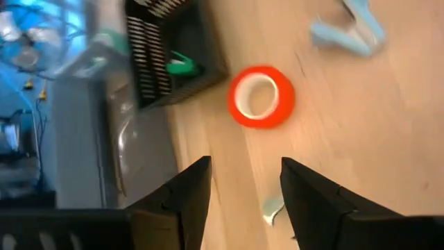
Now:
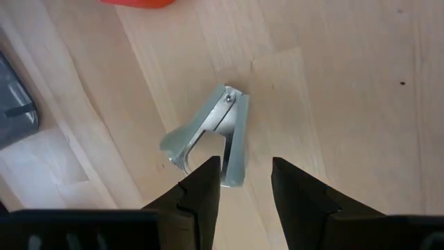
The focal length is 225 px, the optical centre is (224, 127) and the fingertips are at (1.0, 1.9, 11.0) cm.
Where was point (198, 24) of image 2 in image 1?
[290, 140]
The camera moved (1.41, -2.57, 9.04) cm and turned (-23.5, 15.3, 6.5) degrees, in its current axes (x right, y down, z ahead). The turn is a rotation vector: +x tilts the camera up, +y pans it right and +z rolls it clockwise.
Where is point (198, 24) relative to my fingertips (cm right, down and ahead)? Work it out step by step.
Match in image 1: (290, 140)
Lens distortion: small
With the camera's turn undone = (290, 140) rotated by (23.5, -15.3, -6.5) degrees = (225, 41)
Shift in x = 225 - 198 = 27 px
Pixels from centre = 225 - 224 = 1 px
Depth = (focal length * move right - pixels from centre * move ahead) / shift = (225 * 1.41 - 1 * 9.04) / 27 = (317.25 - 9.04) / 27 = 308.21 / 27 = 11.4 cm
Right of the camera = (x - centre x) * depth / focal length = (198 - 224) * 11.4 / 225 = -1.3 cm
Down from the camera = (y - centre y) * depth / focal length = (24 - 127) * 11.4 / 225 = -5.2 cm
From the fingertips = (right, down, depth) - fingertips = (-1.3, -5.2, 11.4) - (1.0, 1.9, 11.0) = (-2.3, -7.1, 0.4) cm
Would closing now pinch that exact spot? no
